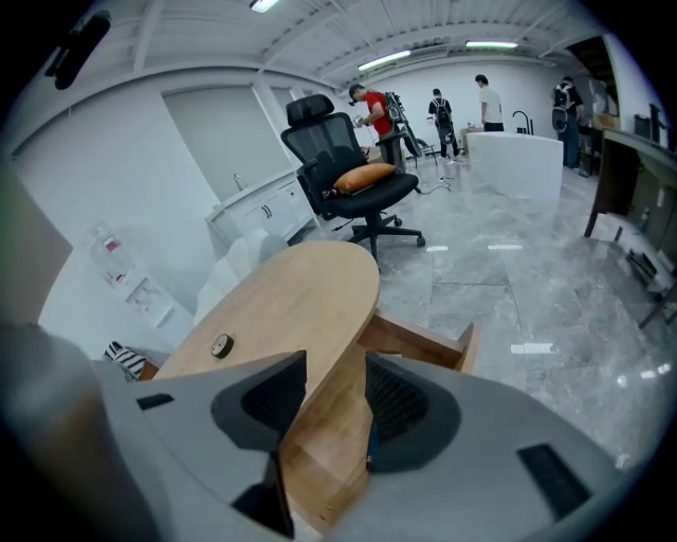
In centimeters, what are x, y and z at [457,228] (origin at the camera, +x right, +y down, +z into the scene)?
(85.6, -34.3, 96.4)

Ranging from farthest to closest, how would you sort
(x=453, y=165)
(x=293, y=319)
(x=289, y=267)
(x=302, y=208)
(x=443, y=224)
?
(x=453, y=165)
(x=302, y=208)
(x=443, y=224)
(x=289, y=267)
(x=293, y=319)

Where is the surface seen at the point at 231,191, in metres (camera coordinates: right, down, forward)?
(-1.240, -0.986, 1.522)

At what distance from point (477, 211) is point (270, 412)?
162.5 centimetres

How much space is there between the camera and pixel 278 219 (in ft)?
4.926

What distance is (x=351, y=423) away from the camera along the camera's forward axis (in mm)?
213

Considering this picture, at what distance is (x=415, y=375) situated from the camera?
7.0cm

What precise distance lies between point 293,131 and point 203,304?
136.5 cm

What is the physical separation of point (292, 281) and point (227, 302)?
26.3 cm

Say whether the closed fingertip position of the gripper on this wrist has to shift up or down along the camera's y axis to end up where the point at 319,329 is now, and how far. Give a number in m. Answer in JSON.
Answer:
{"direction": "down", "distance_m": 0.035}

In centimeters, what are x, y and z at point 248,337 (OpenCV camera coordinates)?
(-19.1, 13.0, 30.2)

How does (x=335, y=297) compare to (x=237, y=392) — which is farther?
(x=335, y=297)

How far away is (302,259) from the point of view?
46.5 centimetres

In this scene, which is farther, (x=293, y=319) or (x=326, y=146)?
(x=326, y=146)

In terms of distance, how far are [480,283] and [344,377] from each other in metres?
0.772

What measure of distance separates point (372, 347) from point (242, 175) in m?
2.303

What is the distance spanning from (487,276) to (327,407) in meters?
0.879

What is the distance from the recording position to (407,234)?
3.285 ft

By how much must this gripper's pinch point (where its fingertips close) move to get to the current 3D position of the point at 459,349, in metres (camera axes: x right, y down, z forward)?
(0.189, 0.058, 0.086)

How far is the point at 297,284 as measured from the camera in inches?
14.78

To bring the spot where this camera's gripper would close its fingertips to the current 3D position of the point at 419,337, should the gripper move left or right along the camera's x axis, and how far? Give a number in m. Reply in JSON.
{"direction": "right", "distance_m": 0.141}

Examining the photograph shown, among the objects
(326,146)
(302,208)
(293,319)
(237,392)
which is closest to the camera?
(237,392)

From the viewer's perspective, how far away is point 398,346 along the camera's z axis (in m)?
0.288

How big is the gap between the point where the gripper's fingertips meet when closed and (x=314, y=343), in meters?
0.143

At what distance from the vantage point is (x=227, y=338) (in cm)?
29.8

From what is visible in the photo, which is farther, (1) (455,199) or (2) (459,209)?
(1) (455,199)

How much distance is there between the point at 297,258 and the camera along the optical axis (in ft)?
1.570
